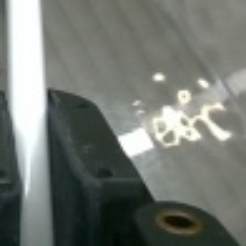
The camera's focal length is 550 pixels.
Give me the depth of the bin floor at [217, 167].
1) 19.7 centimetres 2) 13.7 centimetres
1
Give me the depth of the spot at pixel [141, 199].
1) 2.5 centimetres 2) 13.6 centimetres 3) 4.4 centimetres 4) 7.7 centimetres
4
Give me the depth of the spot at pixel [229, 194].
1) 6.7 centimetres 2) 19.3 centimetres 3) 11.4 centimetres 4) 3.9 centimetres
2
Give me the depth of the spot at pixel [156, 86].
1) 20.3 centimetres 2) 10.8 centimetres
1
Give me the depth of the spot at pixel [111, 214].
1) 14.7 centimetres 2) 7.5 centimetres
2
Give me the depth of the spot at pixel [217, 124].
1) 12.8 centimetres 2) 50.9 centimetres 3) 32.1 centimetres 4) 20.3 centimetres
4
